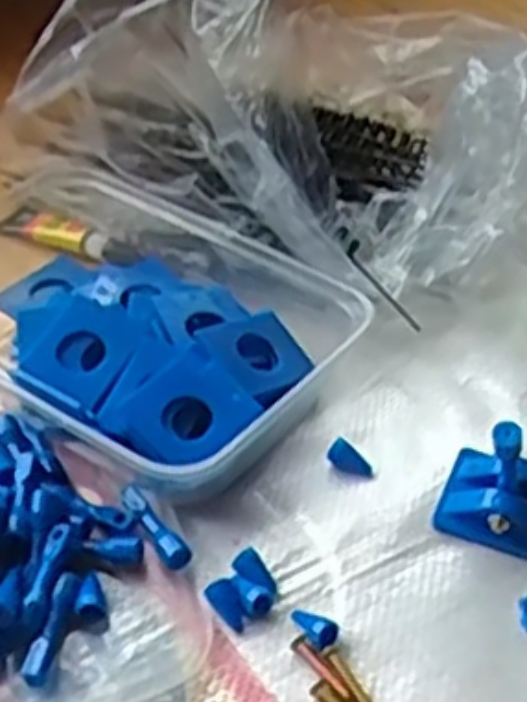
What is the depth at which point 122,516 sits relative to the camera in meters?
0.395

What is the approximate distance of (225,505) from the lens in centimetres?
40.8

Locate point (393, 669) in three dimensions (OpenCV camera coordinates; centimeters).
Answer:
(4.0, 9.8, 35.3)

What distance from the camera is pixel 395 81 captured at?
1.802 feet

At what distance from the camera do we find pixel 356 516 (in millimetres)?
398

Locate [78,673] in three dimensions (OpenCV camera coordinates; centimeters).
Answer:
(-5.8, 10.1, 36.6)

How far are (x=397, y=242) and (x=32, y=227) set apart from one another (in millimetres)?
169

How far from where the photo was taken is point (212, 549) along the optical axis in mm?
392

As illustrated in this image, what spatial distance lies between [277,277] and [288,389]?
5.0cm

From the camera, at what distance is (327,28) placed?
1.880 ft

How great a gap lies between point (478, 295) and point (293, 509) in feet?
0.397

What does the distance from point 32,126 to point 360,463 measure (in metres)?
0.217

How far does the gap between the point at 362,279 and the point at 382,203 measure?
1.49 inches

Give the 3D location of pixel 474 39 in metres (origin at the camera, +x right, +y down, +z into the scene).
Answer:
(0.092, -0.136, 0.505)

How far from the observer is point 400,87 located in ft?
1.800

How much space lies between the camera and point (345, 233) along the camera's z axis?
0.465m

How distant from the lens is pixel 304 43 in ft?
1.919
